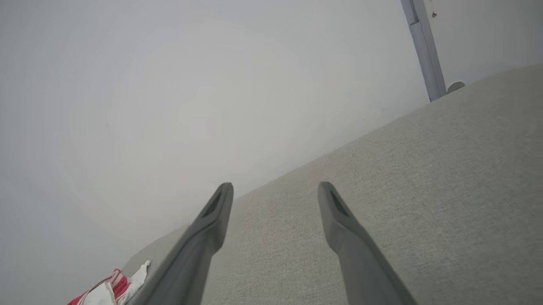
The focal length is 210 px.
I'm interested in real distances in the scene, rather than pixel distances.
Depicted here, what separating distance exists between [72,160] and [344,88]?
2.662 ft

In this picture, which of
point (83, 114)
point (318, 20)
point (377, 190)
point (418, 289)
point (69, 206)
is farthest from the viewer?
point (69, 206)

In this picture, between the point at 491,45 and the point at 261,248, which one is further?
the point at 491,45

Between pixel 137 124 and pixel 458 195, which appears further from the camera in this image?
pixel 137 124

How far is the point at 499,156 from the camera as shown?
8.15 inches

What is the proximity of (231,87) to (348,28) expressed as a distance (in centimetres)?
28.3

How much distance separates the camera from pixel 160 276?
6.1 centimetres

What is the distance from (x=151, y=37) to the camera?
46.6 cm

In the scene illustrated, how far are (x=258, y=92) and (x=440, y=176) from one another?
15.26 inches

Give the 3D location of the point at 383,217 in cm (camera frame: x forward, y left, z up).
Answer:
(23.0, -12.7, -7.2)

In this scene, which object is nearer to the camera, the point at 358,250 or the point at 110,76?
the point at 358,250

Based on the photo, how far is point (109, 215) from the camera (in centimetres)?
72.4

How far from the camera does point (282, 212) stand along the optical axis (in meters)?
0.337

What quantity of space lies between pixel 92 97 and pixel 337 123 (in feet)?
2.086

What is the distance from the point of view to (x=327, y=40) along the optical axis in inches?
17.41

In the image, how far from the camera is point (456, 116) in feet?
0.947

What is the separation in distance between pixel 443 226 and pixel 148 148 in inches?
25.73

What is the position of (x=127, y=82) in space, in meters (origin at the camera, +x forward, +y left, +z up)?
(0.515, 0.352, 0.174)

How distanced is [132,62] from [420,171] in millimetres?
612

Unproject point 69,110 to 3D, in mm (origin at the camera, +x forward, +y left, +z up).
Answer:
(556, 543, 114)

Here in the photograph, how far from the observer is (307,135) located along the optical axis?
54.4 cm

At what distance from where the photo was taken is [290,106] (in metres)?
0.513

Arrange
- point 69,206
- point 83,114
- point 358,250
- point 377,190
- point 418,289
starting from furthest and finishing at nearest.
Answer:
point 69,206
point 83,114
point 377,190
point 418,289
point 358,250
